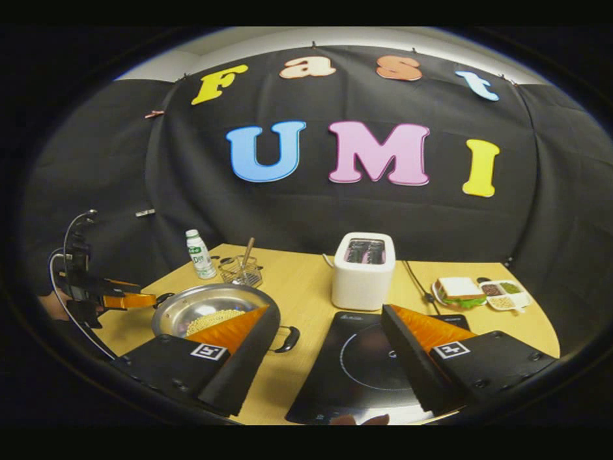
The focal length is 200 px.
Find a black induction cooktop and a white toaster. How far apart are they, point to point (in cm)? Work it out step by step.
Black induction cooktop: at (356, 386), depth ≈ 19.4 cm
White toaster: at (364, 257), depth ≈ 42.4 cm
Gap across the image ≈ 19.4 cm
Depth gap = 42.4 - 19.4 = 23.0 cm
Straight-line distance = √(gap across the image² + depth gap²) = √(19.4² + 23.0²) = 30.1 cm
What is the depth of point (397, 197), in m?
0.672
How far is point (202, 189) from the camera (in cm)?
75.1
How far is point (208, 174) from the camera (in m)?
0.726
